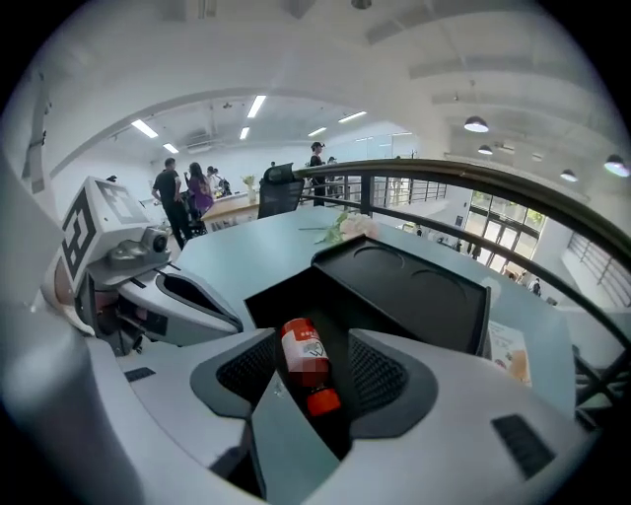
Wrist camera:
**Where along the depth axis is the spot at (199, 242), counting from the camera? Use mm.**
585

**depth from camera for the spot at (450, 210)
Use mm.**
4750

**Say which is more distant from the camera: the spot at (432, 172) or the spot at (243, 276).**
spot at (432, 172)

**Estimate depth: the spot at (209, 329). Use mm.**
98

